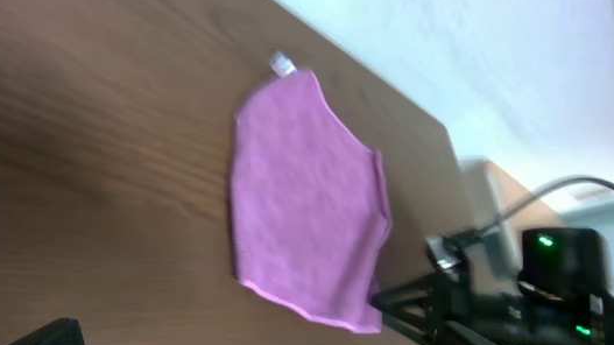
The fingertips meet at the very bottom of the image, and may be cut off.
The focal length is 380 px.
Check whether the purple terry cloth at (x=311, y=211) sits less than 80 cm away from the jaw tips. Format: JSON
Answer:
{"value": true}
